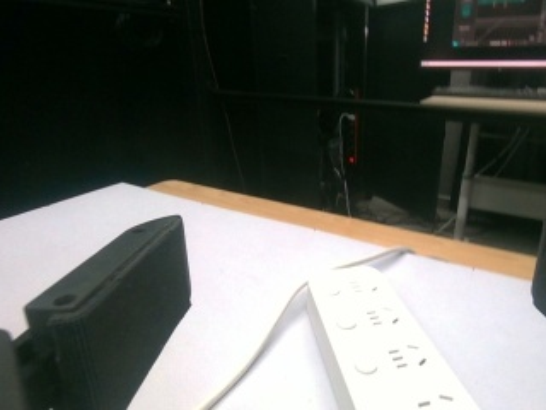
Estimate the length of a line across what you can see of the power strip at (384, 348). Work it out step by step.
Actual size ≈ 7.6 cm
Edge pixels: (333, 386), (418, 325)
Apparent size = √((418 − 333)² + (386 − 325)²) = 105 px
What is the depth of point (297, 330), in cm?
31.9
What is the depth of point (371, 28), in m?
2.044
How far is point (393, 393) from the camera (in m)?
0.220
